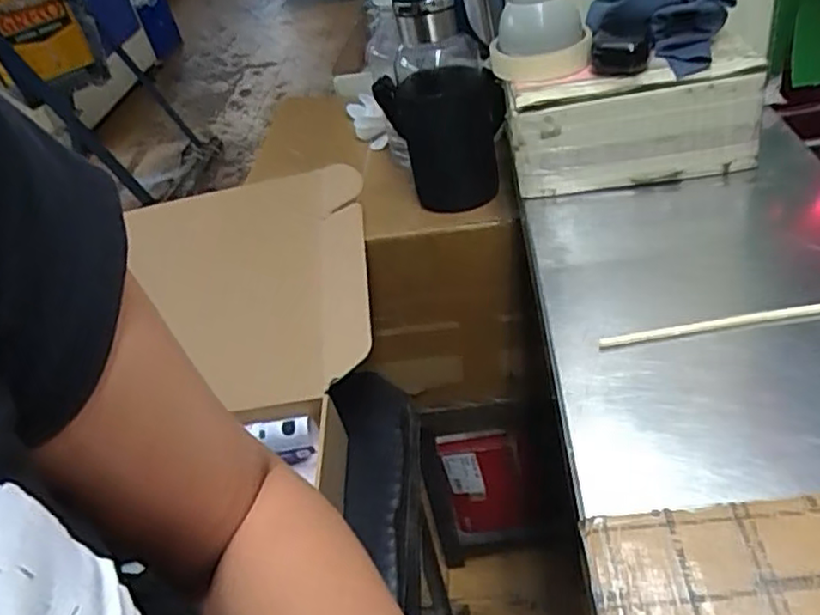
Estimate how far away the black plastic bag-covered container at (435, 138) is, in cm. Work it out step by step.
Edge pixels: (441, 66), (440, 213)
Real size ≈ 15.7 cm
Size in pixels = √((441 - 440)² + (213 - 66)²) = 147 px
Focal length ≈ 670 px
Depth = focal length · real size / size in pixels = 670 · 15.7 / 147 = 71.6 cm
